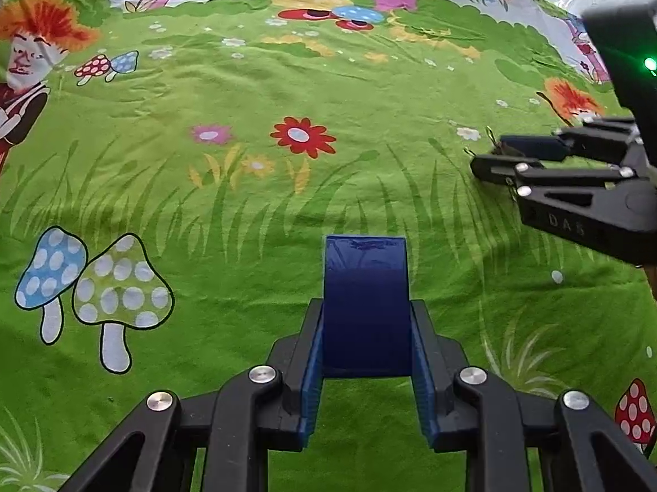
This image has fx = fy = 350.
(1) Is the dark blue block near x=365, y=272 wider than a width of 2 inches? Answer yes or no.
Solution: no
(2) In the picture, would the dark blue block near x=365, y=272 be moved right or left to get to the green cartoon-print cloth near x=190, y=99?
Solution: left
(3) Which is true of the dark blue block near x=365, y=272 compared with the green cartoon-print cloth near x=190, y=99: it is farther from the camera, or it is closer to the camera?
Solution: closer
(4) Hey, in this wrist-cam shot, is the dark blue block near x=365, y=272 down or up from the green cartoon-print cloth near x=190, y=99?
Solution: down
